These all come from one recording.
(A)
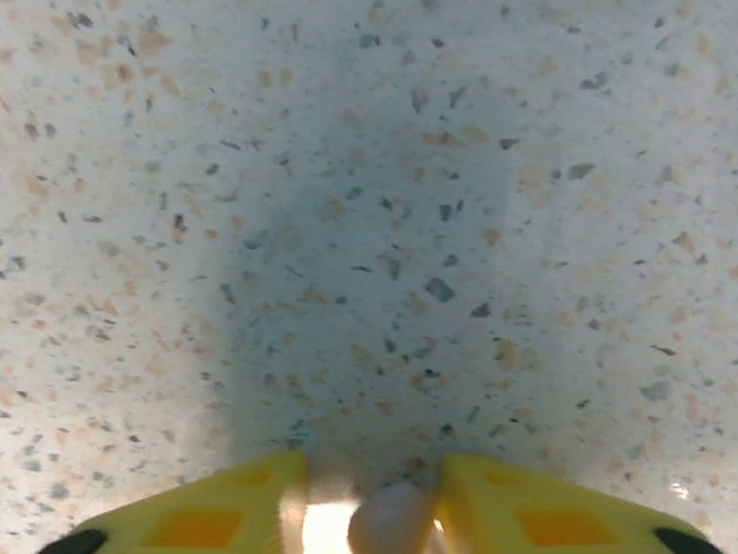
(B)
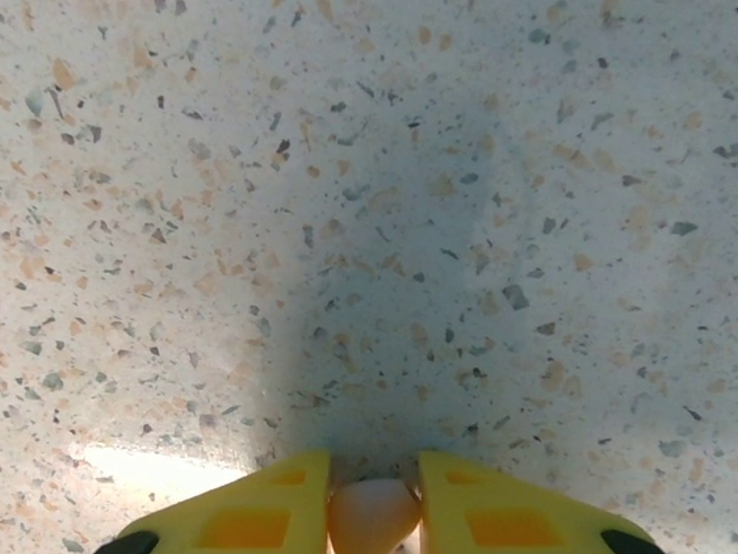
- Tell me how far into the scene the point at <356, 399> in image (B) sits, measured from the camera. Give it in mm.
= 90
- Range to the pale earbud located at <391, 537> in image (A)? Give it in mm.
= 87
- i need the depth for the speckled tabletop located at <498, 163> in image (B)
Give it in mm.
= 81
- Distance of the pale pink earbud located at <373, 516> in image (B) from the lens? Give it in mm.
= 89
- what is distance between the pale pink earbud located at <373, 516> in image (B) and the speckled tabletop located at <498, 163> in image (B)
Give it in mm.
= 64
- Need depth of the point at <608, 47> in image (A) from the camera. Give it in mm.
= 75
